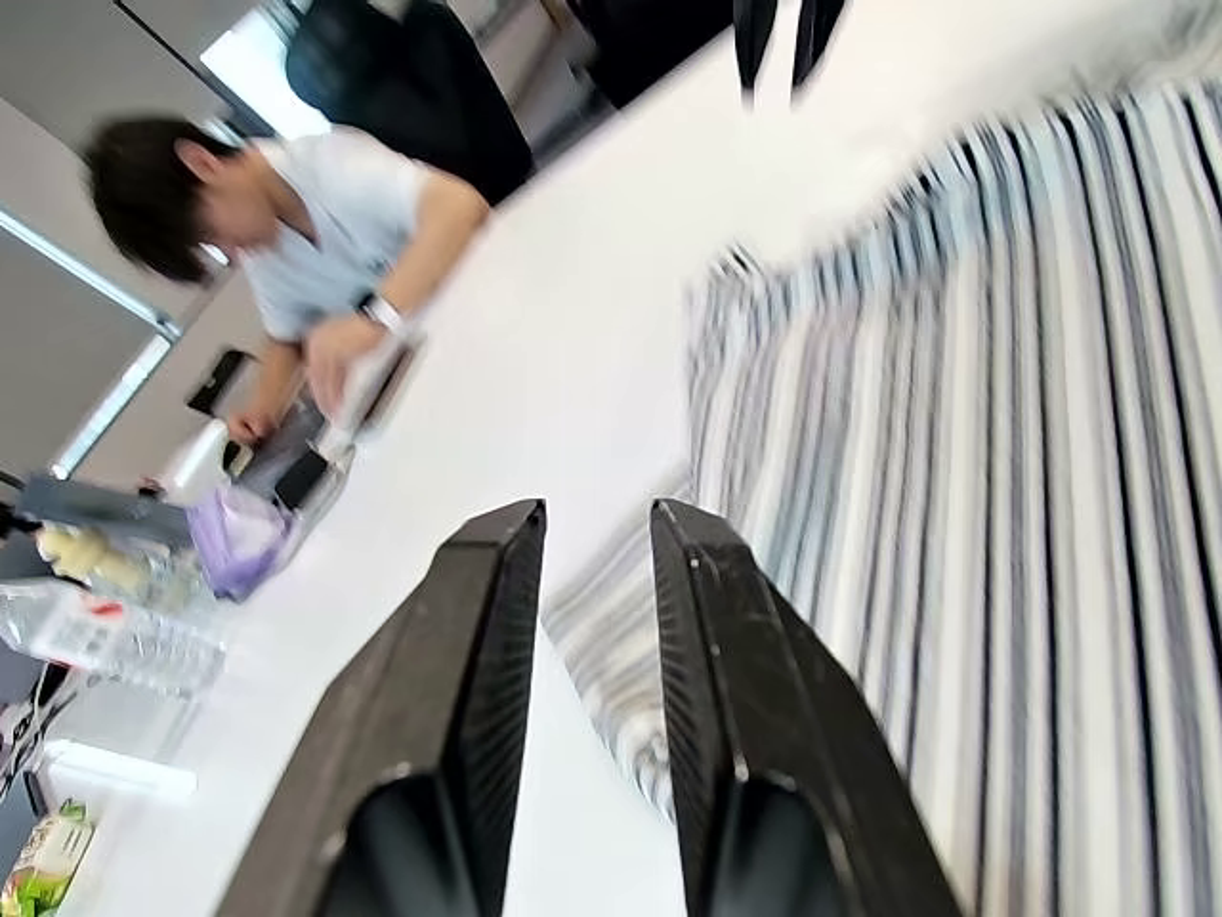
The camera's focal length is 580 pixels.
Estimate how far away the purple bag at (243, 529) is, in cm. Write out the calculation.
Real size: about 10.4 cm
Opposite edges: (203, 567), (270, 505)
Size in pixels = sqrt((270 - 203)^2 + (567 - 505)^2) = 91 px
Depth = focal length * real size / size in pixels = 580 * 10.4 / 91 = 66.3 cm
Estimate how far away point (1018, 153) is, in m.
0.261
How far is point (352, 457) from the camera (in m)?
0.616
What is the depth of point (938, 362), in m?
0.238
